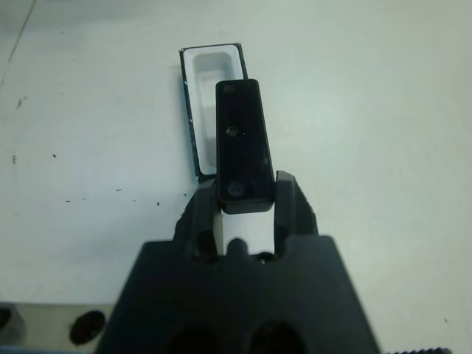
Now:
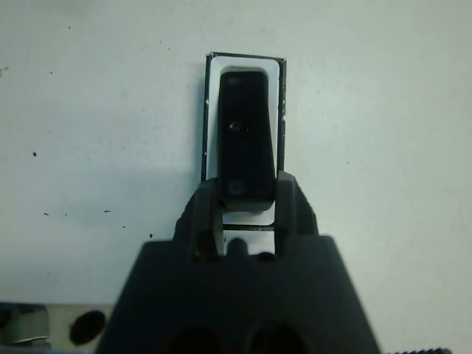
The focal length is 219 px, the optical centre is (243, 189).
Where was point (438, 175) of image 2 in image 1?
[396, 104]
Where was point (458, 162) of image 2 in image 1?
[410, 91]
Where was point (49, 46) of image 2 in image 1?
[57, 74]
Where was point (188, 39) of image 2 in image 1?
[163, 47]
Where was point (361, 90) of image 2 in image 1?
[309, 54]
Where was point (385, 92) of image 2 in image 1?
[329, 52]
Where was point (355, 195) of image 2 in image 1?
[327, 135]
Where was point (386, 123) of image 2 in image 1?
[337, 74]
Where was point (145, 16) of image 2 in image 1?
[128, 39]
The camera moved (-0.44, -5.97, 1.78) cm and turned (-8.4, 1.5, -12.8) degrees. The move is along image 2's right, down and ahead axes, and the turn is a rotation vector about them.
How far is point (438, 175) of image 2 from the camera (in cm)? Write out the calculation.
Match in image 1: (396, 104)
Lens distortion: small
Without the rotation = (396, 104) rotated by (8.4, -1.5, 12.8) degrees = (415, 105)
Disparity in y = 105 - 175 = -70 px
Pixels from centre = 105 - 189 = -84 px
Depth = (focal length * move down - pixels from centre * move ahead) / disparity = (219 * (-5.97) - (-84) * 1.78) / (-70) = (-1307.43 - (-149.52)) / (-70) = -1157.91 / (-70) = 16.5 cm
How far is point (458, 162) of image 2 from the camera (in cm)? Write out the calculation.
Match in image 1: (410, 91)
Lens distortion: small
Without the rotation = (410, 91) rotated by (8.4, -1.5, 12.8) degrees = (434, 95)
Disparity in y = 95 - 162 = -67 px
Pixels from centre = 95 - 189 = -94 px
Depth = (focal length * move down - pixels from centre * move ahead) / disparity = (219 * (-5.97) - (-94) * 1.78) / (-67) = (-1307.43 - (-167.32)) / (-67) = -1140.11 / (-67) = 17.0 cm
